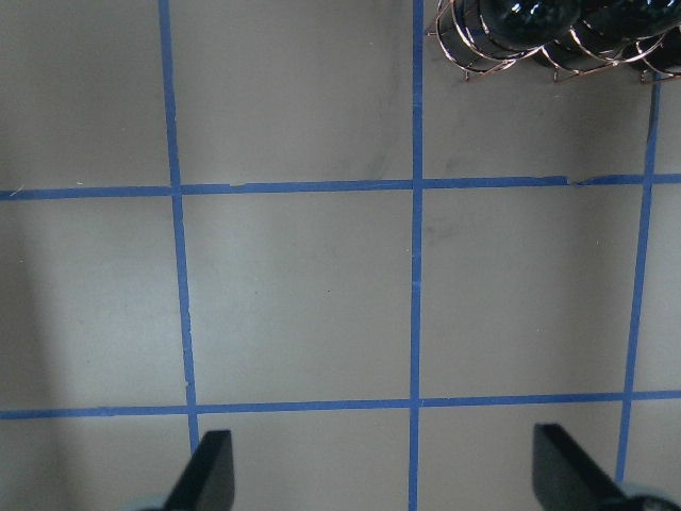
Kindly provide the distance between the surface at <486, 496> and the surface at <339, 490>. 17.0 cm
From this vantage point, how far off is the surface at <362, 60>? 48.0 cm
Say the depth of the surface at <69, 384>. 53.5 cm
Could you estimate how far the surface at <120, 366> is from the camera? 53.3 cm
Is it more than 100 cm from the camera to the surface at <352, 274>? No
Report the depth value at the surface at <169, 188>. 49.9 cm
